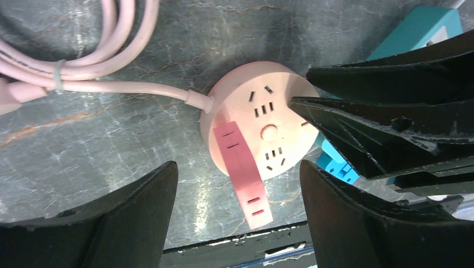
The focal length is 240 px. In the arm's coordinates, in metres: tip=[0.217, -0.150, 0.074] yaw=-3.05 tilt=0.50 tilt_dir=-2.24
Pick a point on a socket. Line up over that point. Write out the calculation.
Socket: at (252, 93)
Where the gripper would land: (237, 164)
Error right in the image ≈ 0.025 m
Error up in the image ≈ 0.030 m
Image right, in the arm's axes = (cos(yaw), sin(yaw)) = (cos(-3.05), sin(-3.05)) = (-0.996, -0.091)
Image up, in the arm's axes = (-sin(yaw), cos(yaw)) = (0.091, -0.996)
Move = error right × image right + error up × image up = 0.025 × (-0.996, -0.091) + 0.030 × (0.091, -0.996) = (-0.022, -0.032) m
Goal = tip + move = (0.217, -0.150) + (-0.022, -0.032) = (0.195, -0.182) m
Length of the move = √((-0.022)² + (-0.032)²) = 0.039 m
Lined up already (within 0.02 m)? 0.039 ≥ 0.02, so no
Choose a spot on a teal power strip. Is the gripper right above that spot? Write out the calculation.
Teal power strip: at (430, 25)
Where the gripper would land: (237, 164)
Error right in the image ≈ 0.186 m
Error up in the image ≈ 0.068 m
Image right, in the arm's axes = (cos(yaw), sin(yaw)) = (cos(-3.05), sin(-3.05)) = (-0.996, -0.091)
Image up, in the arm's axes = (-sin(yaw), cos(yaw)) = (0.091, -0.996)
Move = error right × image right + error up × image up = 0.186 × (-0.996, -0.091) + 0.068 × (0.091, -0.996) = (-0.179, -0.085) m
Goal = tip + move = (0.217, -0.150) + (-0.179, -0.085) = (0.038, -0.235) m
Length of the move = √((-0.179)² + (-0.085)²) = 0.198 m
Lined up (within 0.02 m)? 0.198 ≥ 0.02, so no
